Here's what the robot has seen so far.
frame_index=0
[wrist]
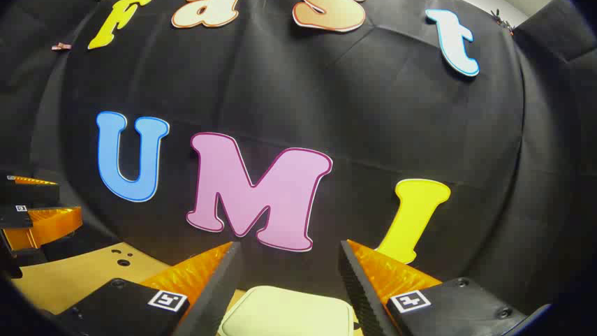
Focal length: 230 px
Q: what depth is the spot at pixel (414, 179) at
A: Maybe 0.473 metres.
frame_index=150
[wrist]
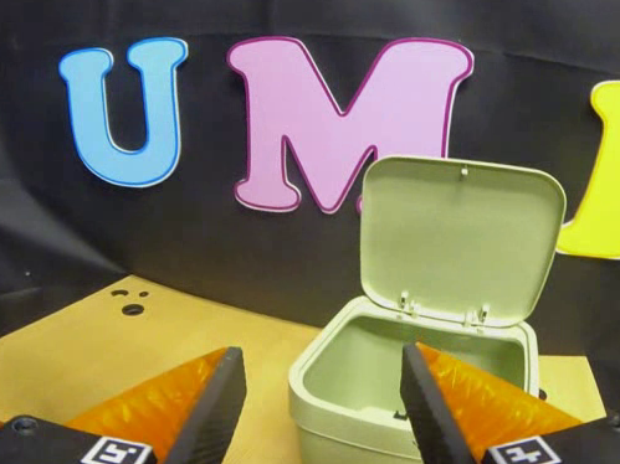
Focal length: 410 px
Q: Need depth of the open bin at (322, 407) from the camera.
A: I'd say 0.269 metres.
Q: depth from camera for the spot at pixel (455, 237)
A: The spot at pixel (455, 237) sits about 0.352 metres away.
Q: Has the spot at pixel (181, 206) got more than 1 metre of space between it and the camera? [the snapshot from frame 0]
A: no
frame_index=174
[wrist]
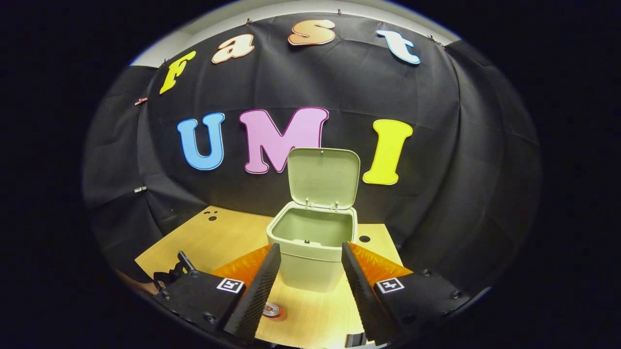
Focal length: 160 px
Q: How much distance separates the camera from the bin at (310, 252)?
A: 0.268 metres.
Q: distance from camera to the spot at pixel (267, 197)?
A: Roughly 0.725 metres from the viewpoint.
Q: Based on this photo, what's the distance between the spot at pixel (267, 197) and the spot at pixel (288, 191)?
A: Estimated: 0.126 metres.
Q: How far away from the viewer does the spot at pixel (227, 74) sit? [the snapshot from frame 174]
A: Somewhere near 0.431 metres.
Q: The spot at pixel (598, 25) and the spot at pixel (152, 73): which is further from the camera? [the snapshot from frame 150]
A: the spot at pixel (152, 73)
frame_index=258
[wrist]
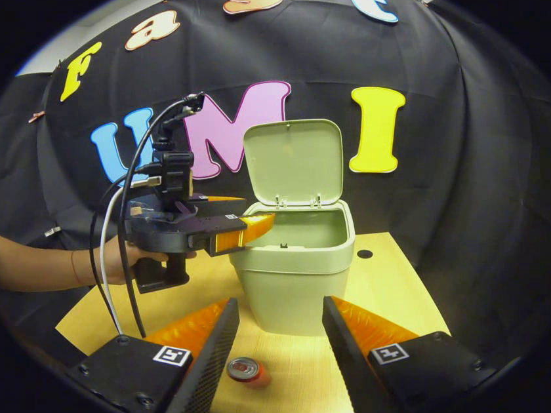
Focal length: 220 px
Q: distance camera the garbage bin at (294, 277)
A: 0.280 metres.
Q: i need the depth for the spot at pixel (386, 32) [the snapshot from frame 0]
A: Somewhere near 0.438 metres.
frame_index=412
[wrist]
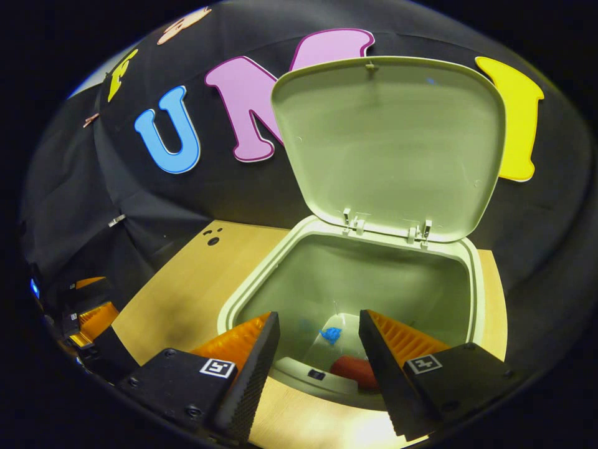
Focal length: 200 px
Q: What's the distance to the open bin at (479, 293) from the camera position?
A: Around 0.094 metres.
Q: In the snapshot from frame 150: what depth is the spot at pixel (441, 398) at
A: Roughly 0.112 metres.
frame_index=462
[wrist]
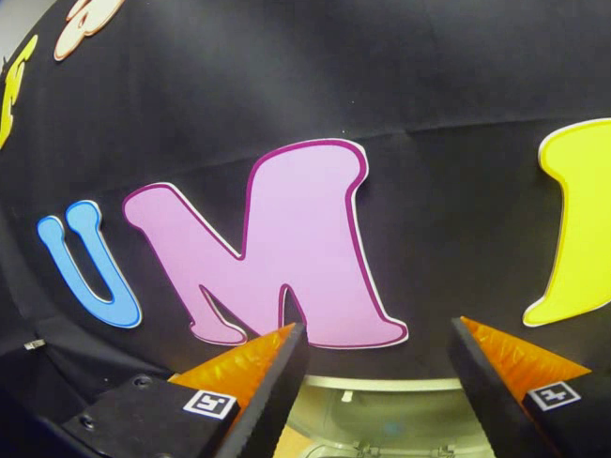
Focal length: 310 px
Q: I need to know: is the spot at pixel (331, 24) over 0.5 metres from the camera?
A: no
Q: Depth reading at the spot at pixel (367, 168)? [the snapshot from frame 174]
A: Estimated at 0.570 metres.
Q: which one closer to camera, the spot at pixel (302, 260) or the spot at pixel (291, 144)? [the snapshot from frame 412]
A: That would be the spot at pixel (291, 144).
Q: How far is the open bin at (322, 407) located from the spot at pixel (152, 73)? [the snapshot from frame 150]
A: Looks like 0.598 metres.
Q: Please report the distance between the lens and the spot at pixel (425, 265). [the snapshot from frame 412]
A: Maybe 0.201 metres.
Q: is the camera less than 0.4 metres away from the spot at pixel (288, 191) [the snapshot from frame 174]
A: no
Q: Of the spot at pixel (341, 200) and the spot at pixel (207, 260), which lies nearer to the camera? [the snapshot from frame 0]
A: It looks like the spot at pixel (207, 260) is nearer.
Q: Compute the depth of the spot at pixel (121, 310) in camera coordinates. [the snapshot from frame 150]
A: Close to 0.834 metres.
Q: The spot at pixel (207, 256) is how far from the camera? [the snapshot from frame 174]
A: It's roughly 0.470 metres from the lens.
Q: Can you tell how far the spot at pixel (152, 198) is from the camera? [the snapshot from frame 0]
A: It's roughly 0.557 metres from the lens.
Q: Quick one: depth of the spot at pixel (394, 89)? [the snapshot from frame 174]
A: That's 0.415 metres.
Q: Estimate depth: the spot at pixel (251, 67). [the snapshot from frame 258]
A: I'd estimate 0.456 metres.
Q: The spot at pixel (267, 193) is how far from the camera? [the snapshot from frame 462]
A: Around 0.303 metres.
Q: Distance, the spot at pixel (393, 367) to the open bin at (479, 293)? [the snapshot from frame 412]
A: The distance is about 0.096 metres.
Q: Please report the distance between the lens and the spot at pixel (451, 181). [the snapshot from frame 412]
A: 0.123 metres, roughly.
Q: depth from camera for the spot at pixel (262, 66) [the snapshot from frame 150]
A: Estimated at 0.521 metres.
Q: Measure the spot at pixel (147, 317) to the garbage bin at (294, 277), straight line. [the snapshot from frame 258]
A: Looks like 0.471 metres.
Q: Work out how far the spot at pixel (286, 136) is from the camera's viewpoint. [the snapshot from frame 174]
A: Roughly 0.551 metres.
